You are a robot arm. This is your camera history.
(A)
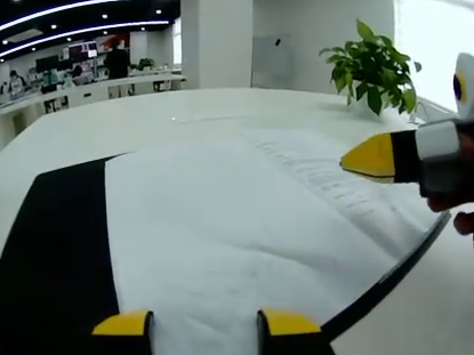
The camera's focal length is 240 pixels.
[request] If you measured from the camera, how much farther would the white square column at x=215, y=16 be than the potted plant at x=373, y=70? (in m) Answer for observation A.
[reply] about 1.705 m
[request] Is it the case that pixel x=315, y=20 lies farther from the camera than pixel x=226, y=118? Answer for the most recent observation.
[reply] yep
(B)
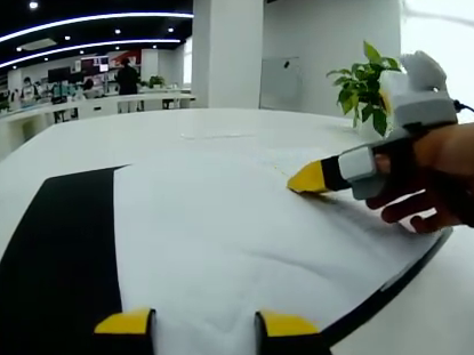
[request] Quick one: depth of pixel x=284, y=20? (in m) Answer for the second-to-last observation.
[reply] about 2.973 m
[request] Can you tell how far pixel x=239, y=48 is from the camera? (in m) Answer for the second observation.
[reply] about 2.707 m
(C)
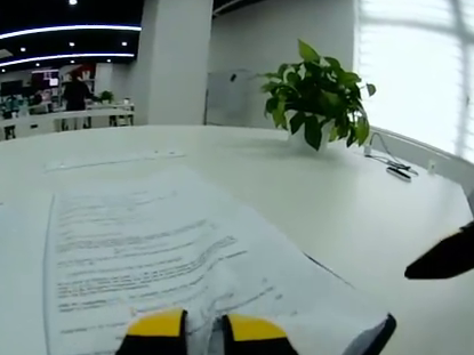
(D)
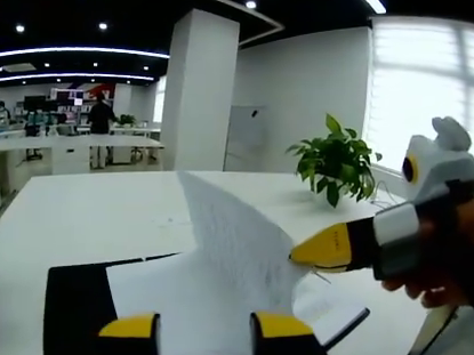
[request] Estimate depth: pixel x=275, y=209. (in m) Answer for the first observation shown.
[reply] about 0.202 m
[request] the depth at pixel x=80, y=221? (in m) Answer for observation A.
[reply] about 0.177 m
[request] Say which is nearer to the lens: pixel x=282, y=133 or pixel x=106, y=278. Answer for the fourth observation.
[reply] pixel x=106, y=278
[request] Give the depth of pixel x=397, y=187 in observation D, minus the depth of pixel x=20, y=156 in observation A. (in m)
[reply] 1.738 m
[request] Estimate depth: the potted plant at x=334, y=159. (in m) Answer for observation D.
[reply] about 0.929 m
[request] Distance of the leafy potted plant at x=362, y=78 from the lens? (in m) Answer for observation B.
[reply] about 0.786 m
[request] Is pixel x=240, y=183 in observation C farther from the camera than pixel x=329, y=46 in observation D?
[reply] nope
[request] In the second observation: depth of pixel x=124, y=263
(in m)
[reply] about 0.144 m
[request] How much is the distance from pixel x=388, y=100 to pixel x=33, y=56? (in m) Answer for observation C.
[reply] about 7.484 m
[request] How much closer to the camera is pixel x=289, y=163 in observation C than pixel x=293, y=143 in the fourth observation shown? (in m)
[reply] 2.629 m
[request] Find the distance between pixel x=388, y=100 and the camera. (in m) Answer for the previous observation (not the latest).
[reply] about 1.873 m
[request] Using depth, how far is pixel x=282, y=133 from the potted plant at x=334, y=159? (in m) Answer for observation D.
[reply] about 2.474 m
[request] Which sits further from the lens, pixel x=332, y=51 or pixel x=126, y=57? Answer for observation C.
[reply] pixel x=126, y=57
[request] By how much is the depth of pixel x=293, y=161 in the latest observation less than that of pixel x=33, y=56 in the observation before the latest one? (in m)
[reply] 0.885 m
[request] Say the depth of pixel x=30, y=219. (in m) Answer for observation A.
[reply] about 0.170 m
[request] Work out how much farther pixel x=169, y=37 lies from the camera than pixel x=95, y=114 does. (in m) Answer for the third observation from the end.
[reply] about 3.989 m
